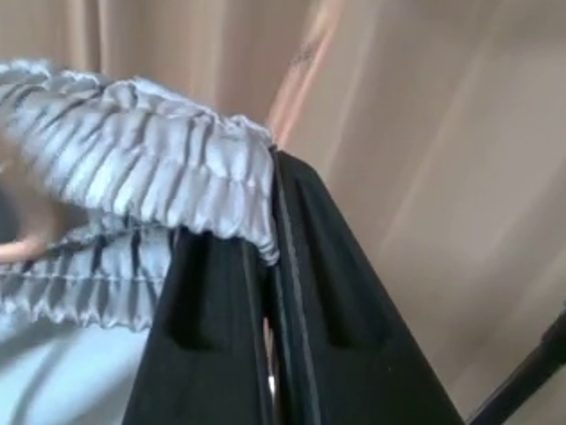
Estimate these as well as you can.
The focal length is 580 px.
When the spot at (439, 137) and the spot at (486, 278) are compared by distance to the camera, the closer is the spot at (439, 137).
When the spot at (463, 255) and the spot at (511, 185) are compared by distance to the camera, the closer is the spot at (511, 185).
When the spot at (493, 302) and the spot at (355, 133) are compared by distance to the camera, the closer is the spot at (355, 133).
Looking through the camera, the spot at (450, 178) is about 67.8 centimeters away.
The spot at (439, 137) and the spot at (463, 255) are 18.6 centimeters apart.
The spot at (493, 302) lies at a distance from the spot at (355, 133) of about 30.9 centimeters.
